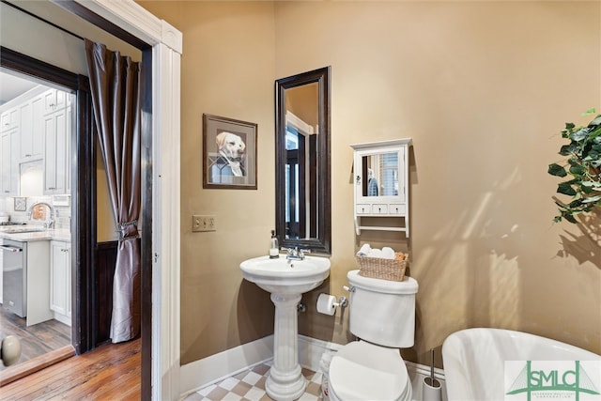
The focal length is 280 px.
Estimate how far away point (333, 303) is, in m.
1.927
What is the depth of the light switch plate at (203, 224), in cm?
184.0
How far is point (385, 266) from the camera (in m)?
1.670
